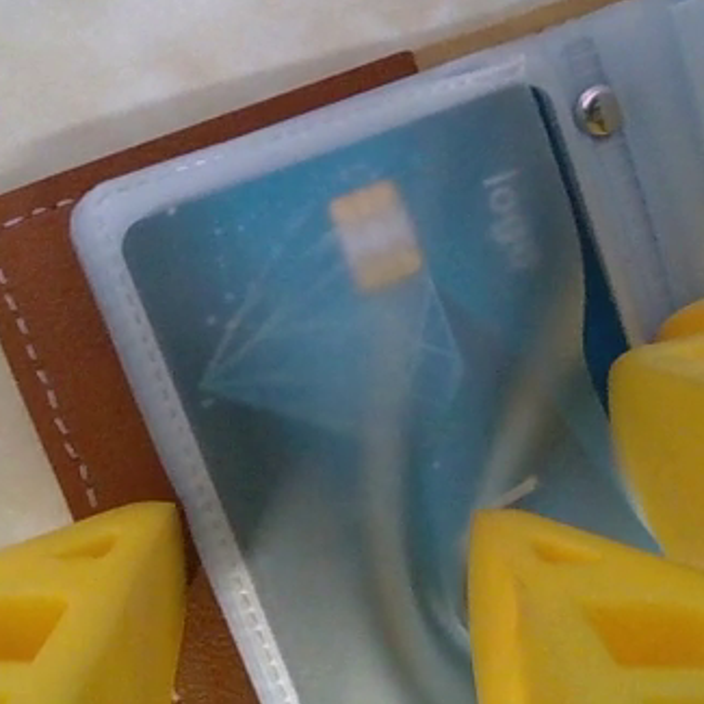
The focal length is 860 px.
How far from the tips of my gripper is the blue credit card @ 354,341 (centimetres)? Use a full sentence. From the end effector fingertips to the blue credit card @ 354,341 it is 2.3 centimetres.
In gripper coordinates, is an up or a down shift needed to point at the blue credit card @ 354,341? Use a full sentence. In the end effector's frame, pointing straight at the blue credit card @ 354,341 requires the gripper to move up.
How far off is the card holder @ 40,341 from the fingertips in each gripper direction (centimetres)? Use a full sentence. Getting the fingertips onto the card holder @ 40,341 requires moving 3.2 centimetres left, 1.9 centimetres up and 1.3 centimetres forward.
